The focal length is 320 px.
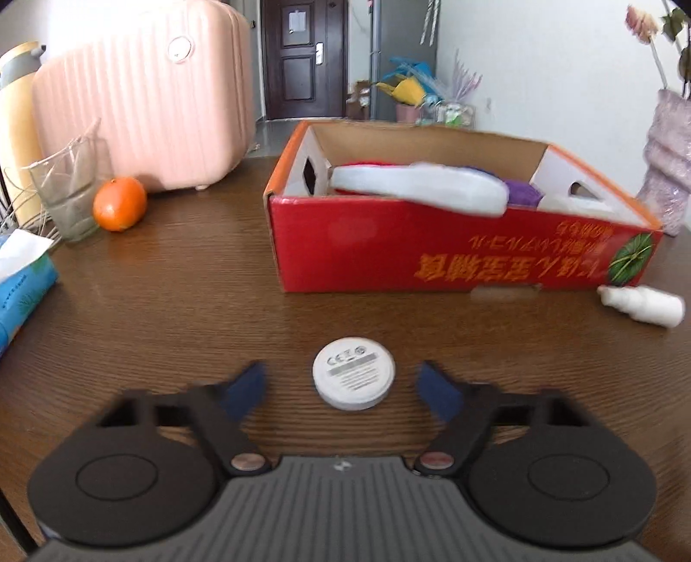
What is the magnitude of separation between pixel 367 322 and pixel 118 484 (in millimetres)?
165

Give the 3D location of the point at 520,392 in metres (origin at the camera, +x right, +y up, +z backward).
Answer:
(0.098, -0.057, -0.154)

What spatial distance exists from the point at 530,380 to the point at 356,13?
4687 millimetres

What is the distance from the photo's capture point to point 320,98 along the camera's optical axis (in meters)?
3.930

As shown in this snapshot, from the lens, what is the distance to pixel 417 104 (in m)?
2.030

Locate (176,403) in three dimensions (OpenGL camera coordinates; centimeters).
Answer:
(-4.9, -3.3, -8.1)

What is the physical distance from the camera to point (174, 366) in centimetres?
16.7

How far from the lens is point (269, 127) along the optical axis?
3.809m

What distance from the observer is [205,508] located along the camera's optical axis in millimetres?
44

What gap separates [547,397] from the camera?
3.18 inches

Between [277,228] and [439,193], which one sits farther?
[277,228]

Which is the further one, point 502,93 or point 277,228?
point 502,93

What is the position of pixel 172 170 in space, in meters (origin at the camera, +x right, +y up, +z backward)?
(-0.200, 0.138, -0.324)

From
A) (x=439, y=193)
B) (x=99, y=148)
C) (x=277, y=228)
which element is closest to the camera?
(x=439, y=193)

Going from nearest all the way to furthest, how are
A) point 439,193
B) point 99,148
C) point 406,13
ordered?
1. point 439,193
2. point 99,148
3. point 406,13

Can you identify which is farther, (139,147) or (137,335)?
(139,147)

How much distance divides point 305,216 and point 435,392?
0.366 ft

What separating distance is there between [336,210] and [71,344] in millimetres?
212

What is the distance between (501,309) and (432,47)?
2908mm

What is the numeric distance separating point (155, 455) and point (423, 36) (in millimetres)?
3057

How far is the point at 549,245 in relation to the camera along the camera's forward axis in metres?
0.186

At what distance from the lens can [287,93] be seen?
3874 millimetres

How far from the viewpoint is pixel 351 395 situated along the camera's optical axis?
0.147 m
